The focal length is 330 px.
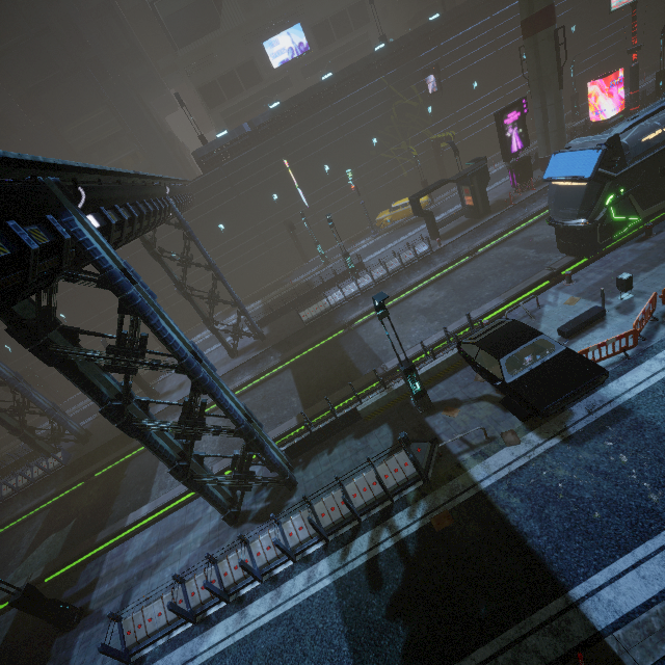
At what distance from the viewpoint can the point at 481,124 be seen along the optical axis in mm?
36062

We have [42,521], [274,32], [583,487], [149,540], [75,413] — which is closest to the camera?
[583,487]

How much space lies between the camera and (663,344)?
10.8 meters

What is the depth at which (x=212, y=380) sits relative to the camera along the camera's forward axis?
10.5 m

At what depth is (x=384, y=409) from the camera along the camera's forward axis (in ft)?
45.0

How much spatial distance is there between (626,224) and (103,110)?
50777 millimetres

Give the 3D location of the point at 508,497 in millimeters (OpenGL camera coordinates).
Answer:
(4916, -4597, -9281)

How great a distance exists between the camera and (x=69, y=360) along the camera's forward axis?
358 inches

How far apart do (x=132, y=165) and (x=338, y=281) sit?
32853 mm

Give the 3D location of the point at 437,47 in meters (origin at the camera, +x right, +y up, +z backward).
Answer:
(10.18, 27.53, -32.09)

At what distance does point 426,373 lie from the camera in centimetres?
1362

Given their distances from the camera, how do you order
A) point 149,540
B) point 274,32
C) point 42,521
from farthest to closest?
point 274,32 → point 42,521 → point 149,540

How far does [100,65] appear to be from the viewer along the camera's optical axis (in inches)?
1475

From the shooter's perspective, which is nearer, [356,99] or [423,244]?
[423,244]

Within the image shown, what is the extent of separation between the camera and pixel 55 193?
26.4 ft

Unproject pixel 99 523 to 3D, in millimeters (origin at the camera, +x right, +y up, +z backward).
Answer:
(-12793, -10456, -18234)

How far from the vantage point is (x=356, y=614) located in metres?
8.67

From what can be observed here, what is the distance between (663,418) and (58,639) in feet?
69.6

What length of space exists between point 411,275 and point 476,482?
1661 cm

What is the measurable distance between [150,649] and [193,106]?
7887cm

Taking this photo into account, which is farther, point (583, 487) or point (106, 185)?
point (106, 185)

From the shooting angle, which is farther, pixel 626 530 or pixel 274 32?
pixel 274 32

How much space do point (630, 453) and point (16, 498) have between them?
112ft
